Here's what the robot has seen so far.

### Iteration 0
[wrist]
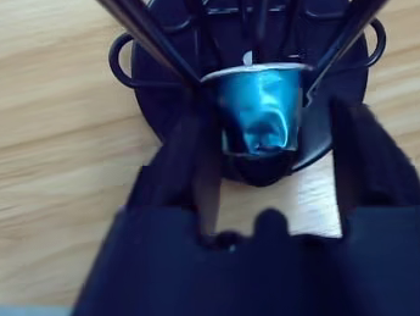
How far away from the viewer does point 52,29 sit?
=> Maybe 18.2 centimeters.
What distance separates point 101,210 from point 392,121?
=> I get 14.3 centimeters.
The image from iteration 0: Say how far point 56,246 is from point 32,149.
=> About 4.6 centimeters apart.

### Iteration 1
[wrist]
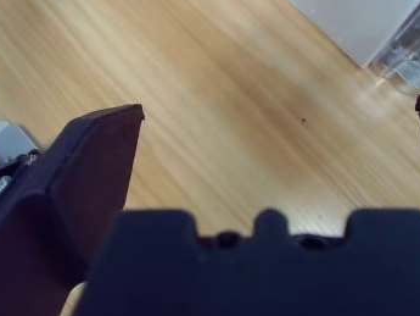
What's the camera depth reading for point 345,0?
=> About 24.6 centimeters from the camera.
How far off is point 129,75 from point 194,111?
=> I get 7.2 centimeters.
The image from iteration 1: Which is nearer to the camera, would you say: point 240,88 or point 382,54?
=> Point 382,54.
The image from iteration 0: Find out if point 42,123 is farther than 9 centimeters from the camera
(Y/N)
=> Y.

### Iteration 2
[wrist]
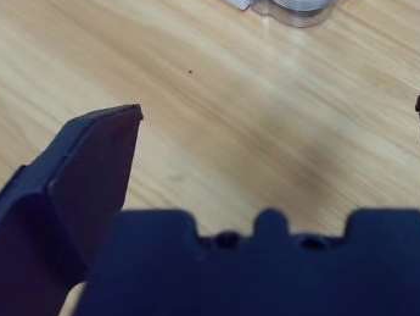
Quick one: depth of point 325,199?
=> 27.0 centimeters.
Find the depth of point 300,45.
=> 30.1 centimeters, roughly.
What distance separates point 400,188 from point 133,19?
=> That's roughly 27.2 centimeters.
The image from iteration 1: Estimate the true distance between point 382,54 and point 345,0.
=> My estimate is 6.2 centimeters.
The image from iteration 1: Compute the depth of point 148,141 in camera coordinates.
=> About 35.2 centimeters from the camera.
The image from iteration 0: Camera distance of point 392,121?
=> It's roughly 16.3 centimeters from the lens.
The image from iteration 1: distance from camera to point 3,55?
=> I'd say 38.3 centimeters.
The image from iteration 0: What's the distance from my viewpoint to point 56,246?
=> That's 18.2 centimeters.
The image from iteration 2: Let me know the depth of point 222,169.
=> Its depth is about 28.9 centimeters.
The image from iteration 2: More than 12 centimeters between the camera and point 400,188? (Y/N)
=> Y.
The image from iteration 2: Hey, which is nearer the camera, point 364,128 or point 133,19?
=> The closer one is point 364,128.
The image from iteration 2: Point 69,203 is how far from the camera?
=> About 8.7 centimeters from the camera.
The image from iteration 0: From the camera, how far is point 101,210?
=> Somewhere near 18.0 centimeters.
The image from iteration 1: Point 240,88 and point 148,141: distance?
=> 9.9 centimeters or so.
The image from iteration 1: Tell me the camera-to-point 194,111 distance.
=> About 34.6 centimeters.
